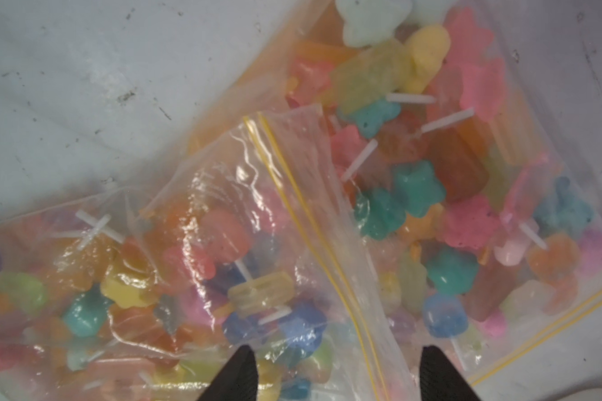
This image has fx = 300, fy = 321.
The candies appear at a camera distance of 12.8 cm.
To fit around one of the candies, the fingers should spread 1.7 cm.
